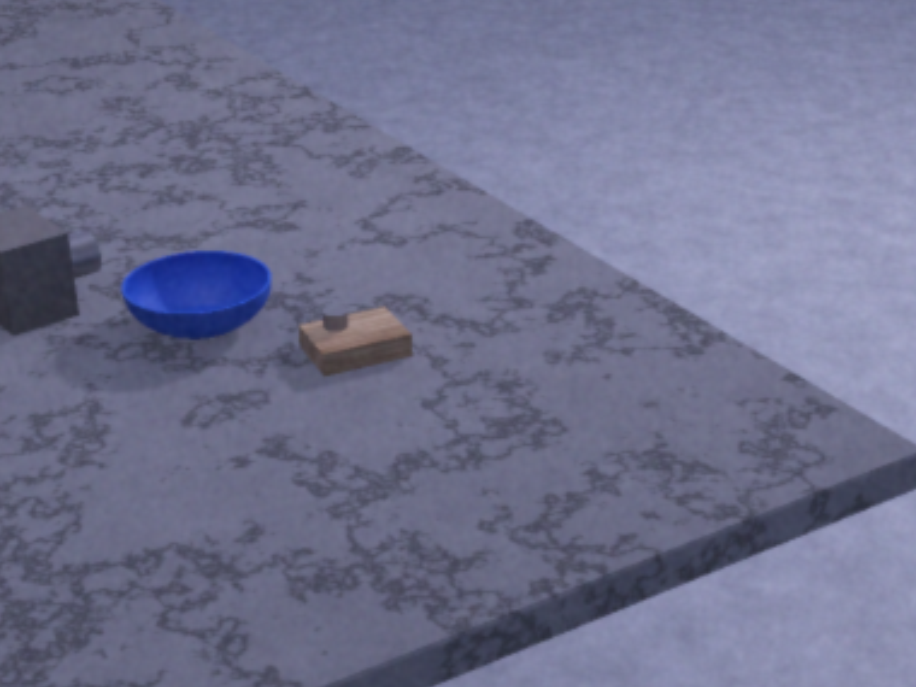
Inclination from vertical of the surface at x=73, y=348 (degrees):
90
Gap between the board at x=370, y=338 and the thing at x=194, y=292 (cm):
3.5
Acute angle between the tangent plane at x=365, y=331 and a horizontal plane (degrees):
1
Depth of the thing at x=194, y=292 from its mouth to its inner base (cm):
3.4
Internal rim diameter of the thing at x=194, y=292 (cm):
10.7
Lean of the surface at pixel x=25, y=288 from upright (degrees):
0
